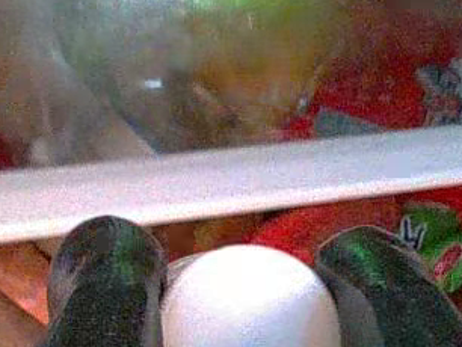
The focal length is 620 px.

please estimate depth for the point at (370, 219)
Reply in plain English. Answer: Roughly 0.418 meters from the viewpoint.
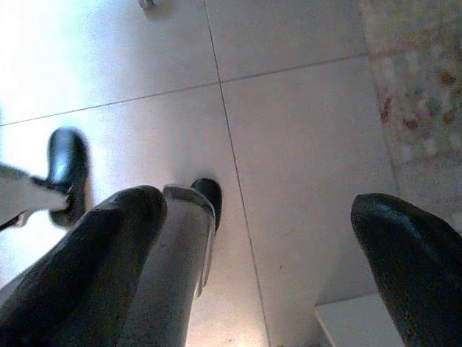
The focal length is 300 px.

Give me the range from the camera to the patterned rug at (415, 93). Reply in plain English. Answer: About 0.603 meters.
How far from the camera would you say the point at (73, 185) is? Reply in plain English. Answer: It's roughly 0.574 meters from the lens.
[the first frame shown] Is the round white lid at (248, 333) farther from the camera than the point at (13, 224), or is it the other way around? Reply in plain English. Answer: I think the point at (13, 224).
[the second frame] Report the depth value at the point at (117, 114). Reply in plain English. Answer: It's about 0.592 meters away.
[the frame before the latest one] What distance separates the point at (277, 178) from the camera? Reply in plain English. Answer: About 0.299 meters.
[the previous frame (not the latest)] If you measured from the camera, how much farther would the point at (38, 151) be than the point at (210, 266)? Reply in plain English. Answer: I'd say 0.336 meters.
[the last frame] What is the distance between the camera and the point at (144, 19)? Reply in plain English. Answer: Its depth is about 0.573 meters.
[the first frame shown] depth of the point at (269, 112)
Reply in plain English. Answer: Looks like 0.421 meters.
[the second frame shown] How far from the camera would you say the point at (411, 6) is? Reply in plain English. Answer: It's 0.587 meters away.
